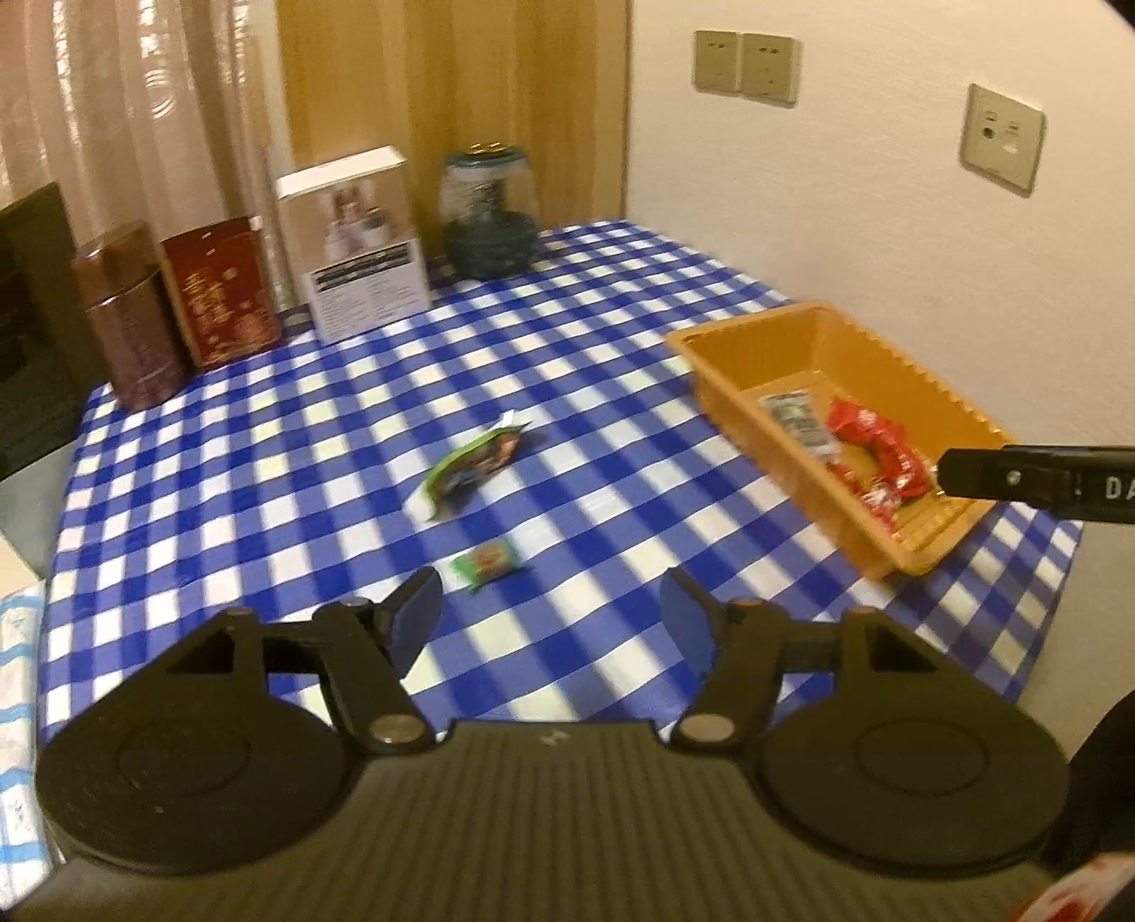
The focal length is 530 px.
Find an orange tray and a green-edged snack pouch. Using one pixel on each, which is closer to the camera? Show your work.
Orange tray: pixel (809, 347), depth ~ 47.6 cm
Green-edged snack pouch: pixel (490, 562), depth ~ 32.0 cm
Compare the depths: 32.0 < 47.6
Answer: green-edged snack pouch
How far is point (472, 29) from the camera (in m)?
0.515
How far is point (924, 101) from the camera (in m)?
0.338
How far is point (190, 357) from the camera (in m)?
0.504
